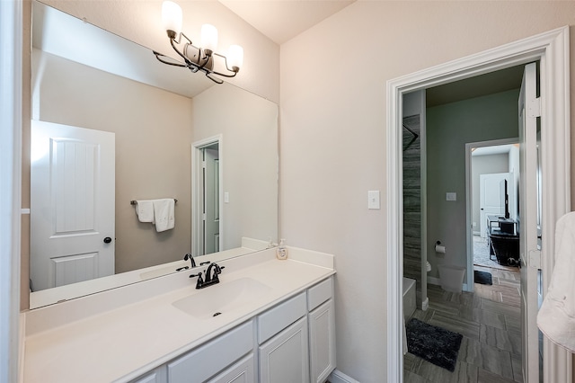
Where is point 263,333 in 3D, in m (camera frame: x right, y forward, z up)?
(-0.12, 1.19, -0.72)

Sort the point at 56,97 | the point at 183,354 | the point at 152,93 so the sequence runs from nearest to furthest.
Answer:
the point at 183,354 < the point at 56,97 < the point at 152,93

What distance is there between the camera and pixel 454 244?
338cm

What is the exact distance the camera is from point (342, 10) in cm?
169

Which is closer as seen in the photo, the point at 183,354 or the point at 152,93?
the point at 183,354

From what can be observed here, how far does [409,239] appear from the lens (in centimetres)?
285

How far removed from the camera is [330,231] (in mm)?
1769

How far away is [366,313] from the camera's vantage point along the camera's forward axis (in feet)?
5.23

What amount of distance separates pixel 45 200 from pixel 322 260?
161cm

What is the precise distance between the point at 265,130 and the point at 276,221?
0.80 meters

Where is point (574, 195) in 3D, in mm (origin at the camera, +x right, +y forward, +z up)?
(1245, 1015, -18)

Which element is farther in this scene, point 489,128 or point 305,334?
point 489,128

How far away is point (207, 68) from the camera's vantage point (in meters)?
1.52

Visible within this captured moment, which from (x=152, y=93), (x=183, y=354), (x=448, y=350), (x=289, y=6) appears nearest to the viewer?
(x=183, y=354)

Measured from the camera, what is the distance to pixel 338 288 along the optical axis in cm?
173

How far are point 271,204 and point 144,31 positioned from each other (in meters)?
1.42

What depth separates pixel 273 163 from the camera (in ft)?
6.78

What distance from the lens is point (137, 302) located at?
1228 mm

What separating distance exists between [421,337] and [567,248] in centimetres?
196

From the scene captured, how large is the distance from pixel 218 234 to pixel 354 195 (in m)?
1.03

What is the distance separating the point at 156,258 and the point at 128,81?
3.30 feet

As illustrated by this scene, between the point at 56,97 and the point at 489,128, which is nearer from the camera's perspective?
the point at 56,97

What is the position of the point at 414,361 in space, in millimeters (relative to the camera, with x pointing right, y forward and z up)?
(1050, 1932, -1406)
